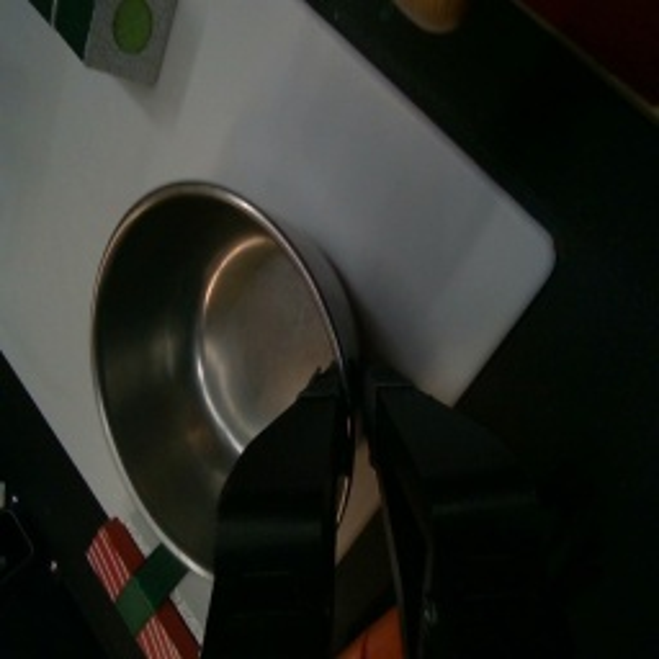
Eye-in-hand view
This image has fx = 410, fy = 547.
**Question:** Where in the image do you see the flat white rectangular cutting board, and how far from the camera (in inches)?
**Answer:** column 310, row 142, 6 inches

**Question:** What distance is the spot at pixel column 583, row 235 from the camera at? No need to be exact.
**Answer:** 5 inches

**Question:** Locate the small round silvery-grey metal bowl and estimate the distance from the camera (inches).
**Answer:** column 222, row 323, 7 inches

